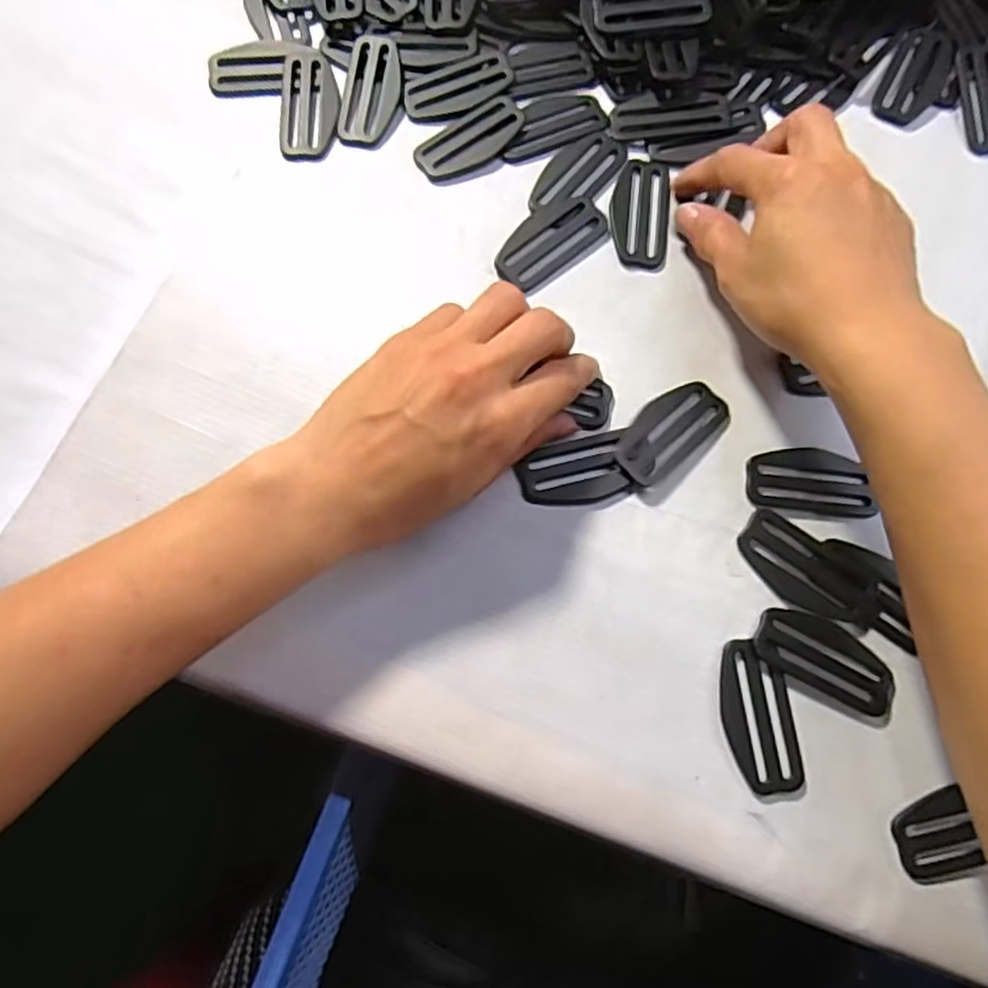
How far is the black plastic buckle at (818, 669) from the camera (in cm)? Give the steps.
Opposite edges: (759, 622), (894, 695)
Actual size ≈ 6.3 cm
Size in the image = √((894 - 759)² + (695 - 622)²) = 153 px
Focal length ≈ 680 px
Depth = focal length × actual size / size in the image = 680 × 6.3 / 153 = 28.0 cm
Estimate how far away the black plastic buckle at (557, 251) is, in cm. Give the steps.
Opposite edges: (501, 279), (594, 203)
Actual size ≈ 5.8 cm
Size in the image = √((594 - 501)² + (279 - 203)²) = 120 px
Depth = focal length × actual size / size in the image = 680 × 5.8 / 120 = 32.9 cm
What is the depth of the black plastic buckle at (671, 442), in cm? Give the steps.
Opposite edges: (622, 471), (712, 391)
Actual size ≈ 5.4 cm
Size in the image = √((712 - 622)² + (471 - 391)²) = 120 px
Depth = focal length × actual size / size in the image = 680 × 5.4 / 120 = 30.6 cm
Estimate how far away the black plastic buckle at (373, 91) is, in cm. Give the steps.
Opposite edges: (381, 36), (363, 146)
Actual size ≈ 5.7 cm
Size in the image = √((381 - 363)² + (146 - 36)²) = 111 px
Depth = focal length × actual size / size in the image = 680 × 5.7 / 111 = 34.9 cm
